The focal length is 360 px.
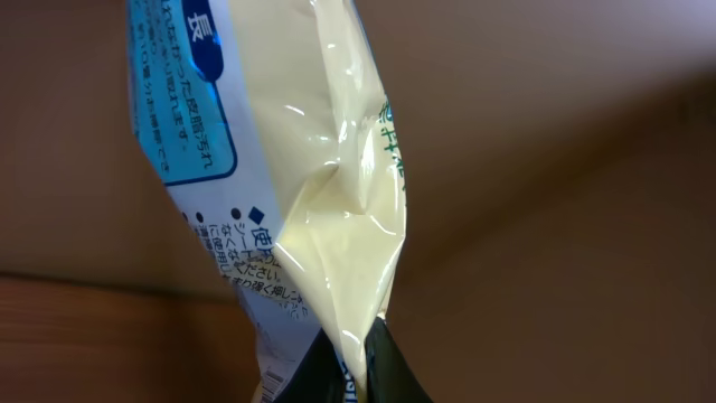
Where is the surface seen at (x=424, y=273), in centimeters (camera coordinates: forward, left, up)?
(56.2, -10.8, -11.3)

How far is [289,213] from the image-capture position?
80 mm

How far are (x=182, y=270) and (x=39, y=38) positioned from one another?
0.745 ft

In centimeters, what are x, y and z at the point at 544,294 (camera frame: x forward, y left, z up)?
(48.8, -25.7, -12.8)

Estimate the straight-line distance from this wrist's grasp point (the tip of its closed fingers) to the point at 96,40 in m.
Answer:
0.162

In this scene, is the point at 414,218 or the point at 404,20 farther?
the point at 414,218

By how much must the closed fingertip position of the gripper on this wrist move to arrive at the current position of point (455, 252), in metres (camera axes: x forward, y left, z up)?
(0.455, -0.154, -0.044)

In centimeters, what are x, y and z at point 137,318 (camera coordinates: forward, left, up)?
(29.1, 17.6, -9.5)

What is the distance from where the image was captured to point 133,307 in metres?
0.295

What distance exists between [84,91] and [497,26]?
0.251 m

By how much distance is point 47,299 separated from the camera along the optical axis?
0.796 ft

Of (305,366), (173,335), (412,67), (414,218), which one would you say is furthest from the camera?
(414,218)

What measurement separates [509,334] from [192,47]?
20.70 inches

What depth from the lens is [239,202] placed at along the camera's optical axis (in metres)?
0.081

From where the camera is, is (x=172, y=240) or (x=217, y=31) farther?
(x=172, y=240)

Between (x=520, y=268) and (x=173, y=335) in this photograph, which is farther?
(x=520, y=268)

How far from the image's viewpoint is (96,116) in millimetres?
181

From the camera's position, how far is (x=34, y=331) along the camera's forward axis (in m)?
0.225

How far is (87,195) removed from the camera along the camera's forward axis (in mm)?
217

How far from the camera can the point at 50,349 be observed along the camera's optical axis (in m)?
0.227

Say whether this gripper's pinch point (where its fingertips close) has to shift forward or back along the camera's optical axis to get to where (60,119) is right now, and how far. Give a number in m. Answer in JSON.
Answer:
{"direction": "forward", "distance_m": 0.079}

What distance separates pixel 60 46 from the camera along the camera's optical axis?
0.492ft

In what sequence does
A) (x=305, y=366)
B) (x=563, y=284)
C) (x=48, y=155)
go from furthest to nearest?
(x=563, y=284) → (x=48, y=155) → (x=305, y=366)

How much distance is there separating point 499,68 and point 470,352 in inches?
15.05

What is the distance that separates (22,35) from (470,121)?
0.990 feet

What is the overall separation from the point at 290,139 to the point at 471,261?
20.20 inches

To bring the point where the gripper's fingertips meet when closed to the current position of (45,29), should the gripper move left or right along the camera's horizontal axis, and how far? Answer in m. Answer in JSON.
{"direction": "left", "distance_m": 0.123}
